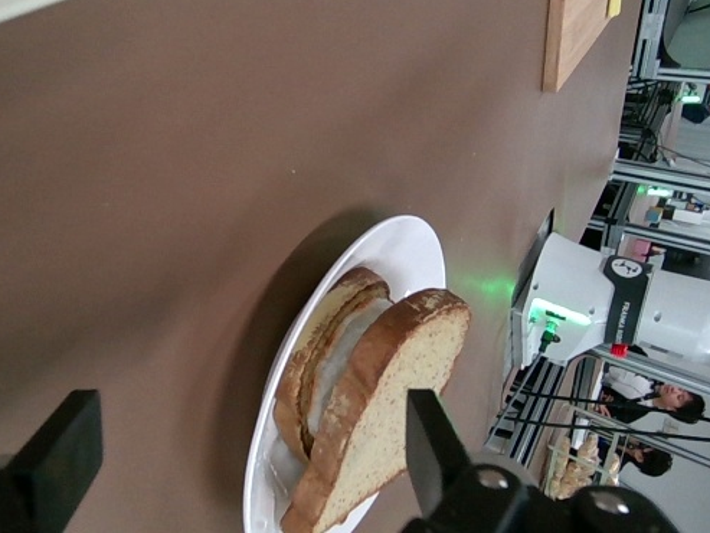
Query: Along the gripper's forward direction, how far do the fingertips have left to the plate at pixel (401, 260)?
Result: 20.4cm
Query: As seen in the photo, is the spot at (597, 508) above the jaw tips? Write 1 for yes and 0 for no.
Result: 0
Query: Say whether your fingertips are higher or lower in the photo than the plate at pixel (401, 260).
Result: lower
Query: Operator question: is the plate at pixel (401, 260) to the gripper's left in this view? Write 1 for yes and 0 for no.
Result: 0
